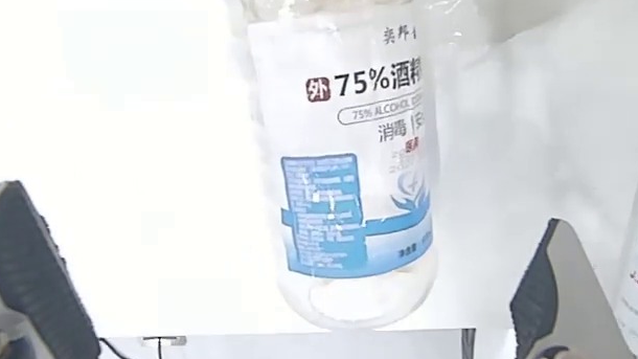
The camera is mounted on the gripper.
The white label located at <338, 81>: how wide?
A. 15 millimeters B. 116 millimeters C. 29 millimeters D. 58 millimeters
D

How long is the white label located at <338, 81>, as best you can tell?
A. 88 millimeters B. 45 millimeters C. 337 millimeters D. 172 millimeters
A

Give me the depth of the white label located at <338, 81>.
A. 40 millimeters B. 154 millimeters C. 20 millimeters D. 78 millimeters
B

